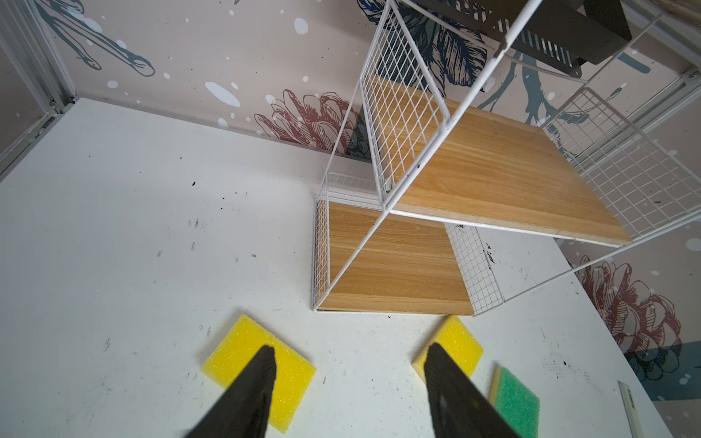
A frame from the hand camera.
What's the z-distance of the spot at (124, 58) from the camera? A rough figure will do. 428 mm
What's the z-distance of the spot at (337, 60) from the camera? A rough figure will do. 469 mm
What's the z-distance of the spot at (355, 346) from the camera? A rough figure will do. 359 mm
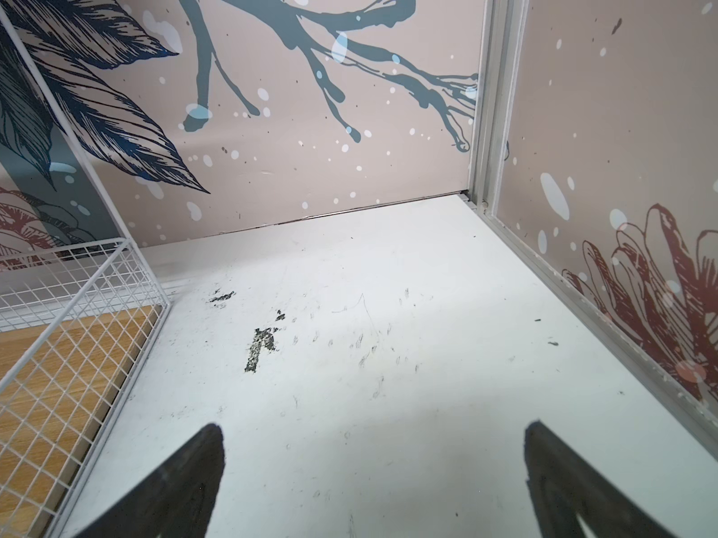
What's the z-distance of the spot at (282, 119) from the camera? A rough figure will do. 427 mm
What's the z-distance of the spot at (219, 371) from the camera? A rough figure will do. 265 mm
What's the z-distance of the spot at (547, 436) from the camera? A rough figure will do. 83 mm
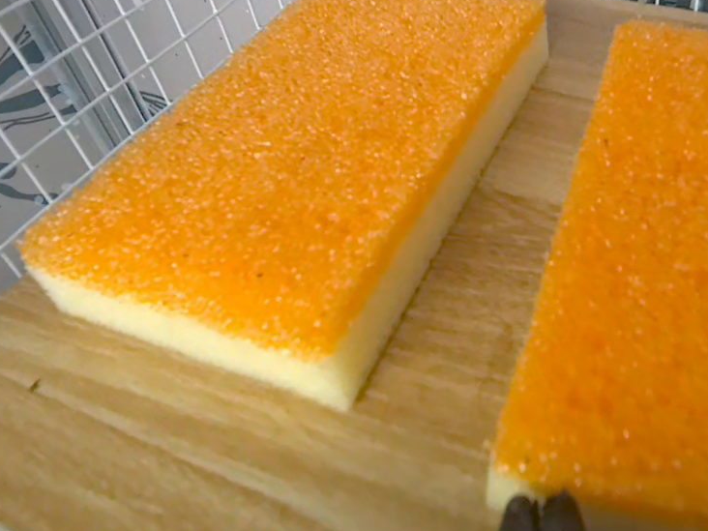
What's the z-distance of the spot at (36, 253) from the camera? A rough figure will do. 148 mm
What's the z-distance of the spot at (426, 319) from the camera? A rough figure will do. 139 mm
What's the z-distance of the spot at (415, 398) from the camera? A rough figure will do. 128 mm
